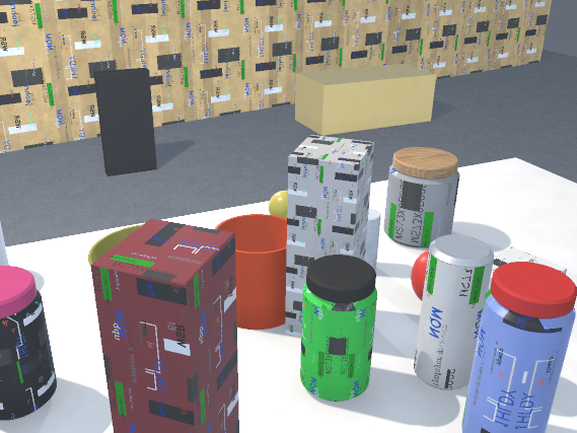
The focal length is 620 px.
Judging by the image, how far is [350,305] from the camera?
1.621 feet

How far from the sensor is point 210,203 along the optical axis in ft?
7.96

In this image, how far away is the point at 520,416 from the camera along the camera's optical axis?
0.45 m

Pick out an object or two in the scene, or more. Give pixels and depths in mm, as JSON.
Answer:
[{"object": "box", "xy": [170, 342], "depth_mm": 380}, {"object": "jar", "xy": [518, 360], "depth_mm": 434}]

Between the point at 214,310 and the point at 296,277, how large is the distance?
0.20 metres

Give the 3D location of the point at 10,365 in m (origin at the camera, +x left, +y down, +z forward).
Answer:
(0.220, 0.118, 0.484)

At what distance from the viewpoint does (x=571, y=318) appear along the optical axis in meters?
0.43

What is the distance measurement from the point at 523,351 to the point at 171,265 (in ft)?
0.82

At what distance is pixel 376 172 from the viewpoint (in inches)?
108.68

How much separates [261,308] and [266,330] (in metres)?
0.03

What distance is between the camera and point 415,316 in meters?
0.66

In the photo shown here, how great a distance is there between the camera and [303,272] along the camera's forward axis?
58.8cm

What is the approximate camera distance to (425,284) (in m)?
0.53

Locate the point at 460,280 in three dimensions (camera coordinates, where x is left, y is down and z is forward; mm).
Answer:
(-140, 52, 502)

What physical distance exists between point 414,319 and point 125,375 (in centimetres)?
34.6
